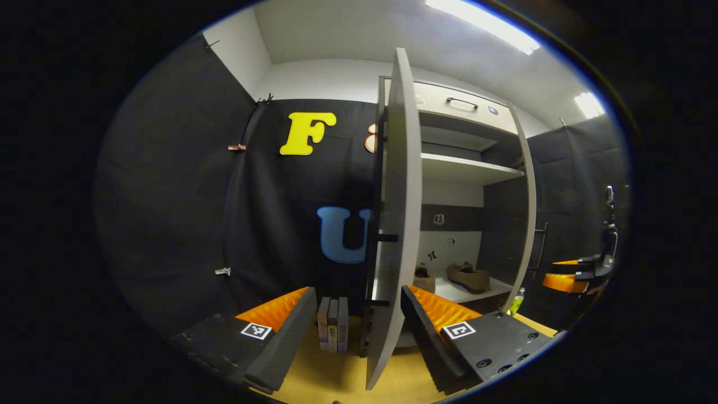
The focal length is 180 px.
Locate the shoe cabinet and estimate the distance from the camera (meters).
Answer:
[471,168], 0.470 meters

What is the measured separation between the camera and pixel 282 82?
100.4 cm

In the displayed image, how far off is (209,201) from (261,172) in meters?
0.336

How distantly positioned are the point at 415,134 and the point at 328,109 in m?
1.010

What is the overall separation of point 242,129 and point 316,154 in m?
0.512

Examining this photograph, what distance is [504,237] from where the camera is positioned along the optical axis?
502 millimetres

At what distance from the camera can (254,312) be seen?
0.275ft

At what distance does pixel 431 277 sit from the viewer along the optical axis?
496mm

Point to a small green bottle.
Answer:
[516,301]

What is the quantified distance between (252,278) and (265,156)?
2.508 ft

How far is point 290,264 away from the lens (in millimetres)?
847

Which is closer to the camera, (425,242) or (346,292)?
(425,242)

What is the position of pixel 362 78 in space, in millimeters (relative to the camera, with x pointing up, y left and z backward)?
(1095, -32, -1052)

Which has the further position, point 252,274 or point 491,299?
point 252,274

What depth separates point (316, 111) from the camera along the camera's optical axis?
0.951 m

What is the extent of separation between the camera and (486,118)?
0.423m

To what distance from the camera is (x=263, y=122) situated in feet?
2.947

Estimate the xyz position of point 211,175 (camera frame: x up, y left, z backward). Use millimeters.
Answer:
(154, 690, -620)

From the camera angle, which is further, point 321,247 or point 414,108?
point 321,247
